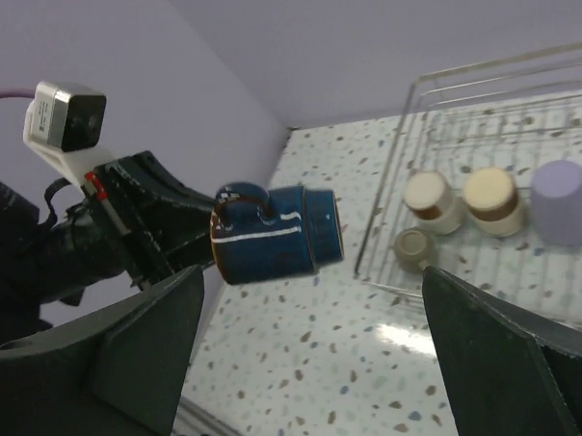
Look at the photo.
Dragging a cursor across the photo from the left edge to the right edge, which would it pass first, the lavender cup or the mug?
The mug.

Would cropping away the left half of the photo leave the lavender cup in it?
Yes.

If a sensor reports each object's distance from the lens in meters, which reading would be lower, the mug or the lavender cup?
The mug.

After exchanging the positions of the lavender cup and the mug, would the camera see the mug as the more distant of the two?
Yes.

